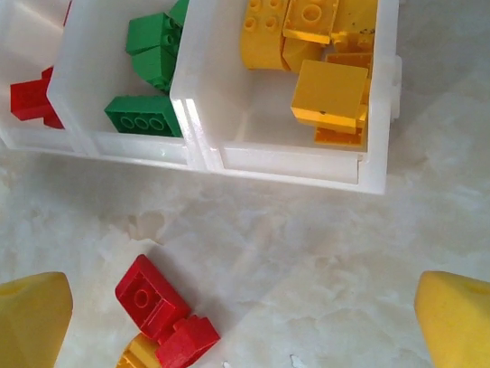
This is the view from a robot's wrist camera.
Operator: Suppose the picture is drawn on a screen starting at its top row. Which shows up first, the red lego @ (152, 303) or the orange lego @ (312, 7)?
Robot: The orange lego.
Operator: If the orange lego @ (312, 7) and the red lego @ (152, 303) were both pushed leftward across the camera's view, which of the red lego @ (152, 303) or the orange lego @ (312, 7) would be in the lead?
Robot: The red lego.
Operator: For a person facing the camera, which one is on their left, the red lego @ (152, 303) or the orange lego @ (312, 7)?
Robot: The orange lego.
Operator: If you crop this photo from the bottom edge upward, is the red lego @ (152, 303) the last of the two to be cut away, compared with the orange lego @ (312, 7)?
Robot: No.
